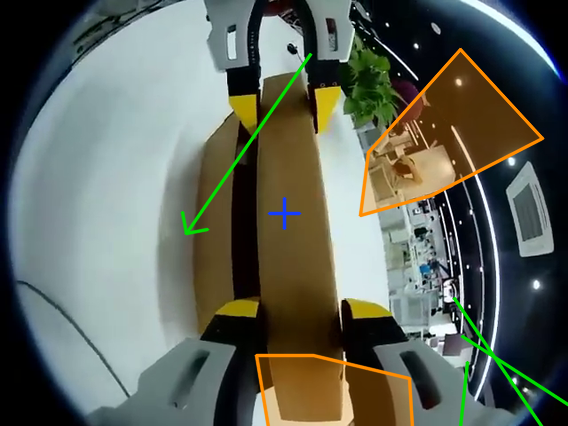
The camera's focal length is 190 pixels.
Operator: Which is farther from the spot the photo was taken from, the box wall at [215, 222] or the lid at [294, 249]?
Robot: box wall
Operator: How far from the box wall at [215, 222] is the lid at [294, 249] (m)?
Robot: 0.093
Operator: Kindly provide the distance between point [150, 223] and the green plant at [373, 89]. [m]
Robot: 0.648
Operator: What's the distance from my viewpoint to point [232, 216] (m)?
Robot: 0.143
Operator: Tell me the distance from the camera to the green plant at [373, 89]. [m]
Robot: 0.457
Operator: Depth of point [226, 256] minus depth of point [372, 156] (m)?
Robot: -2.007
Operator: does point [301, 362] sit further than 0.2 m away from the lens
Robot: No
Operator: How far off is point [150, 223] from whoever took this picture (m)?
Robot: 0.154
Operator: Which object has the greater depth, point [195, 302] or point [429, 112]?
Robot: point [429, 112]
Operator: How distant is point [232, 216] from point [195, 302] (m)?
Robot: 0.116
